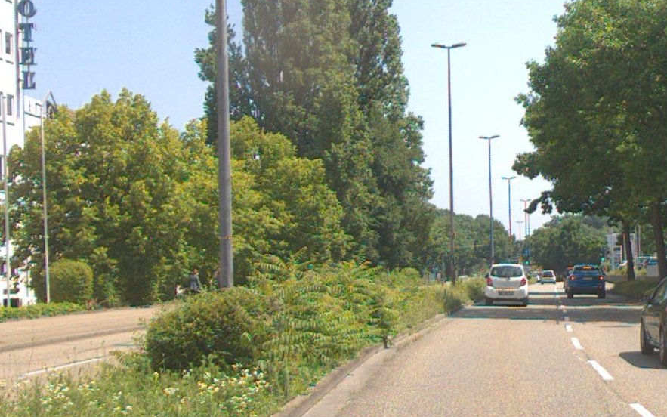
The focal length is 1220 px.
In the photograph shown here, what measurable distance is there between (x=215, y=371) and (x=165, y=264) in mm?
45881

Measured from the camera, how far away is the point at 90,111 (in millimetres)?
54114

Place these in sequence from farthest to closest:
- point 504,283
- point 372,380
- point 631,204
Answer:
point 631,204, point 504,283, point 372,380

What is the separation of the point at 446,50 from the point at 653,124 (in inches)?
591

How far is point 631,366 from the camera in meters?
18.2

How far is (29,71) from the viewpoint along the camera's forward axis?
64.2m

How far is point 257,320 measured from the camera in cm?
1338

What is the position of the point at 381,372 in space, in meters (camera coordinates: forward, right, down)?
(17.70, 0.69, 2.26)

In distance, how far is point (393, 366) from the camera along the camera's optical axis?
18.5 metres

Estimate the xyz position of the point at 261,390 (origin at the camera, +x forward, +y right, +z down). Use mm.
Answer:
(10616, -611, 1494)

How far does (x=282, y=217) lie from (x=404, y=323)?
5133 cm

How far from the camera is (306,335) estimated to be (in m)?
15.8

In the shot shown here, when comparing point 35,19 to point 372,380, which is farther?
point 35,19

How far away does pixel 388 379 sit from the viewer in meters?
16.5

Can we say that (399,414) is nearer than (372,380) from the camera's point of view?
Yes

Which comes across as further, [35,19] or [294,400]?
[35,19]

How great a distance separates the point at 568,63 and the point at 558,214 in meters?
40.3

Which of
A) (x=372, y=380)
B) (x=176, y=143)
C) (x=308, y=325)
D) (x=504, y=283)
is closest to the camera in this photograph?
(x=308, y=325)

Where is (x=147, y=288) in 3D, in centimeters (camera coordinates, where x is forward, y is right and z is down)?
(5517, -810, 336)

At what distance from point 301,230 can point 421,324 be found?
50523 mm

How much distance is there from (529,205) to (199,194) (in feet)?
78.1

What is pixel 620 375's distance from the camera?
55.4ft

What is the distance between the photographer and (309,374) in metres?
14.2
